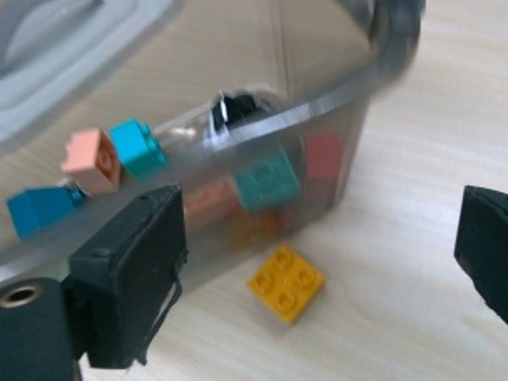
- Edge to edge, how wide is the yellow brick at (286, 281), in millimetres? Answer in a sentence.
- To fit around the yellow brick at (286, 281), the fingers should spread 32 mm.
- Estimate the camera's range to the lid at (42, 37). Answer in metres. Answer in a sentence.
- Looking through the camera, the lid at (42, 37) is about 0.347 m away.
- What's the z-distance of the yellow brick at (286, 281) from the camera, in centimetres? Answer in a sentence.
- Relative to the camera, the yellow brick at (286, 281) sits at a depth of 19.8 cm.
